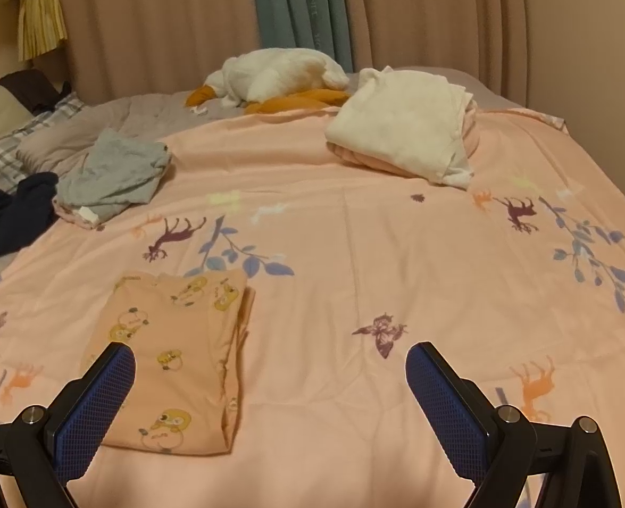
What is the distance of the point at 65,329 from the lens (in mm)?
348

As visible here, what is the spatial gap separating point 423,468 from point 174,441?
0.204m

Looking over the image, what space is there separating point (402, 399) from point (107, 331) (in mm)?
322

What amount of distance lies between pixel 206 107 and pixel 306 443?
1100mm

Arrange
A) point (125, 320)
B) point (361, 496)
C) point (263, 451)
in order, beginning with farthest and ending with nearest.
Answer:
point (125, 320) → point (263, 451) → point (361, 496)

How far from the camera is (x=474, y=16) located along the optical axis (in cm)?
106.6

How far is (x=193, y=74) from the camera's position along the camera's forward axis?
4.201 feet

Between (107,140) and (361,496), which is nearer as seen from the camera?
(361,496)

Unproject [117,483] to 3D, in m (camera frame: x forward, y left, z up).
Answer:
(0.196, 0.161, -0.203)

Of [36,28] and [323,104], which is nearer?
[323,104]

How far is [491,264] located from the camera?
1.294 feet

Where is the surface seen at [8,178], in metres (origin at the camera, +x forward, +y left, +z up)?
(0.658, 0.912, 0.234)

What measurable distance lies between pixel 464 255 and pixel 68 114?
1.429 metres

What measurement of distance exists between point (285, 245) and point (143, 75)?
1.379m

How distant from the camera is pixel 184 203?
593 millimetres

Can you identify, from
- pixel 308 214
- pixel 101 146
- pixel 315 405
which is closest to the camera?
pixel 315 405

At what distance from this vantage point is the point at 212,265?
44.3cm

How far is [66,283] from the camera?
42.7cm

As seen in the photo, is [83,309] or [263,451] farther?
[83,309]

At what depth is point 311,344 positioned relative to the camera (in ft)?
1.073

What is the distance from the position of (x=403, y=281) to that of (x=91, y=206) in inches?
24.45

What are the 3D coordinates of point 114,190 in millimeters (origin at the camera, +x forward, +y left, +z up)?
(603, 422, 139)

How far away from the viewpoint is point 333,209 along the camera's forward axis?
533mm
